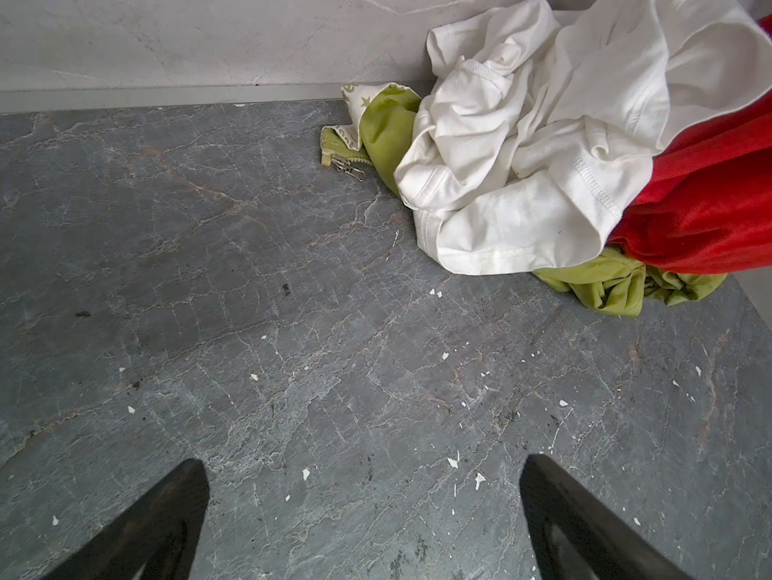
Give the along-axis distance from the fingertip plane to the white cloth at (564, 95).
A. 13.7cm
B. 25.5cm
-> B
what's the side-to-side gap from the fingers to the white cloth at (564, 95)
A. 16.8cm left
B. 16.8cm right
-> B
